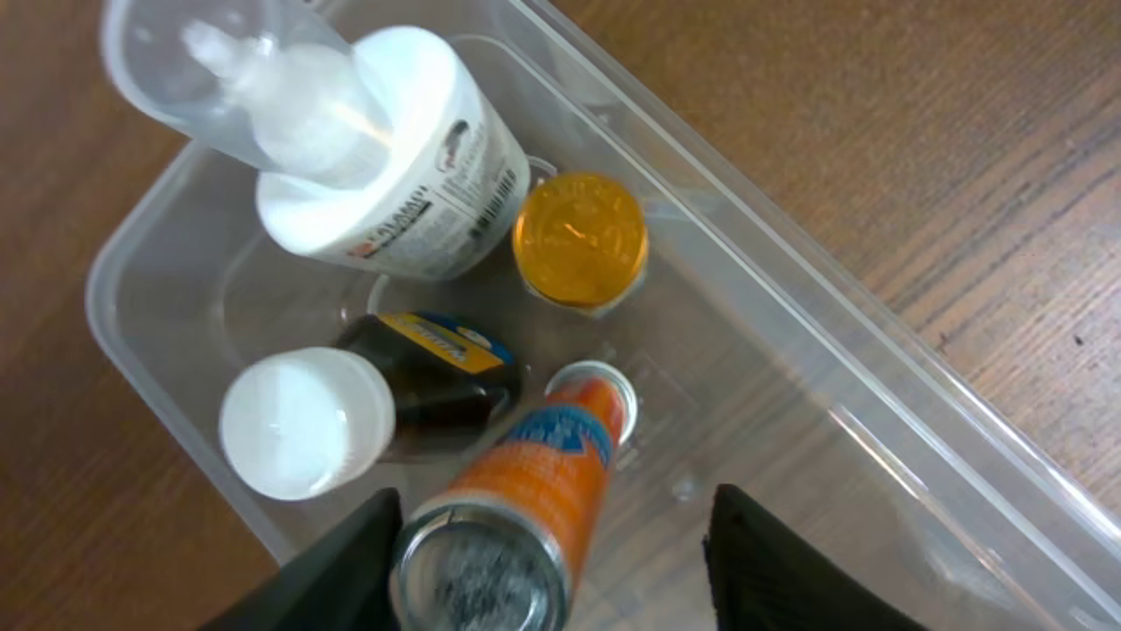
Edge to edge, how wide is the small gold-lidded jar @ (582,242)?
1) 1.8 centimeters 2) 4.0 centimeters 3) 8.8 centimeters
2) 4.0 centimeters
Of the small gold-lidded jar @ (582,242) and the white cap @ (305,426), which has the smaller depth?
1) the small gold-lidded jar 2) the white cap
2) the white cap
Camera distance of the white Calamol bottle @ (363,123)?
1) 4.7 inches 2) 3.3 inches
1) 4.7 inches
